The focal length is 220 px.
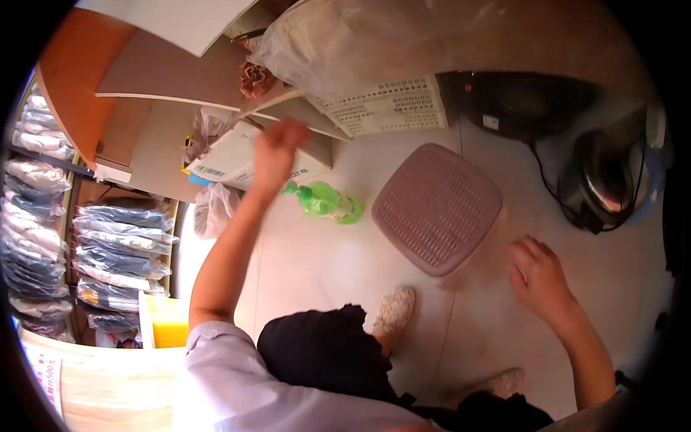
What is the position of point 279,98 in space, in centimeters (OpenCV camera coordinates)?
(-11.4, -20.3, 33.6)

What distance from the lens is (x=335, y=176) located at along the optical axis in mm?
841

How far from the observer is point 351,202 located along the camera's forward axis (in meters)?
0.677

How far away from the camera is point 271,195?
290mm

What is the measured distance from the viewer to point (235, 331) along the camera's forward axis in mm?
234

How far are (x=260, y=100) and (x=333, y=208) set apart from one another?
367mm

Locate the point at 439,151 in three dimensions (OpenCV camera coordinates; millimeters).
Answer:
(183, -127, 398)

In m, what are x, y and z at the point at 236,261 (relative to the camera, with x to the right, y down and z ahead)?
(-0.153, 0.064, 0.283)

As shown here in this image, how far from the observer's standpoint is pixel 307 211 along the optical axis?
0.628 m

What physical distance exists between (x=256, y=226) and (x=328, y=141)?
658 millimetres

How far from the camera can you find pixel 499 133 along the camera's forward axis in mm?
509

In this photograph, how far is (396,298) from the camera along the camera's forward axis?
57.1cm

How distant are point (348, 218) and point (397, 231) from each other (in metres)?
0.298

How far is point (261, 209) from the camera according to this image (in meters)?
0.292

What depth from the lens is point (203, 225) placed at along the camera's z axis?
0.885m
